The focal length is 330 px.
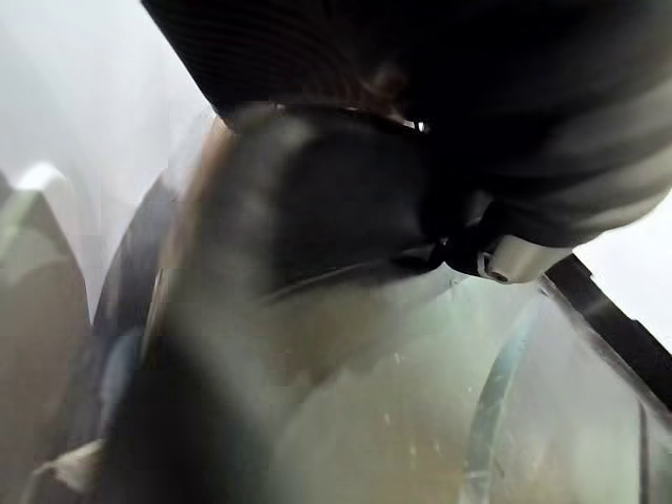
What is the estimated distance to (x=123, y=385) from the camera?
0.138 m

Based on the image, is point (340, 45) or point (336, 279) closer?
point (340, 45)

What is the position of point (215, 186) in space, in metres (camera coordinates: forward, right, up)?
(0.113, -0.044, 0.029)

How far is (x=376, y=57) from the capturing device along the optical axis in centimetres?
6.2

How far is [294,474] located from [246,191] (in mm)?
97

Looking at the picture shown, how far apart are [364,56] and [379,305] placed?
10.3 cm

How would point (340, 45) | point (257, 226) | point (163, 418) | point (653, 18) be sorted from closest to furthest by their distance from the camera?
point (653, 18) < point (340, 45) < point (163, 418) < point (257, 226)

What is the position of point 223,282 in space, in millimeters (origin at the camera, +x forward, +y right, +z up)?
(111, -41, -4)

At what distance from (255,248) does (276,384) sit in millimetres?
48

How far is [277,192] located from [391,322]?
8.1cm

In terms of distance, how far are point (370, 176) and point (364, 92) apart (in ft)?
0.122

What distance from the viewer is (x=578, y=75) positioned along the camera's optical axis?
0.155 ft

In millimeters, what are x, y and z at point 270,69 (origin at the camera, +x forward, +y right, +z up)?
(73, -16, 45)

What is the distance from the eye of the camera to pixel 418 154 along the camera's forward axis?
0.106 m

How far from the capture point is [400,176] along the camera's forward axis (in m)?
0.110

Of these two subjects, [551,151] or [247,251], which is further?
[247,251]

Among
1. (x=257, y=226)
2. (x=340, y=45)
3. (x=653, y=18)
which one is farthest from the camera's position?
(x=257, y=226)

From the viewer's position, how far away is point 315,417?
0.423 ft

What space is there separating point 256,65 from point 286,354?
86 millimetres

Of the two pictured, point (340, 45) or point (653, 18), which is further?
point (340, 45)

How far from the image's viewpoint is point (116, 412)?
0.093 metres

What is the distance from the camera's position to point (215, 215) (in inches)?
4.50

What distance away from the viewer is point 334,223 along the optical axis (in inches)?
4.67
